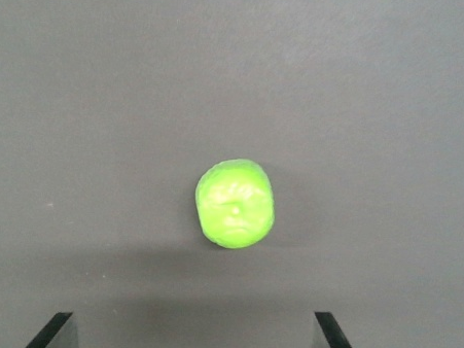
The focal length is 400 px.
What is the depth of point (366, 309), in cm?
38.4
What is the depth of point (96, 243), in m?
0.385
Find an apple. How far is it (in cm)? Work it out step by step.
Location: (236, 204)
Edges: (226, 161), (244, 247)
Size in the image = sqrt((244 - 226)^2 + (247 - 161)^2) = 88 px
Actual size: about 7.0 cm
Depth = focal length * actual size / size in the image = 400 * 7.0 / 88 = 31.8 cm
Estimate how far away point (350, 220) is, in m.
0.373
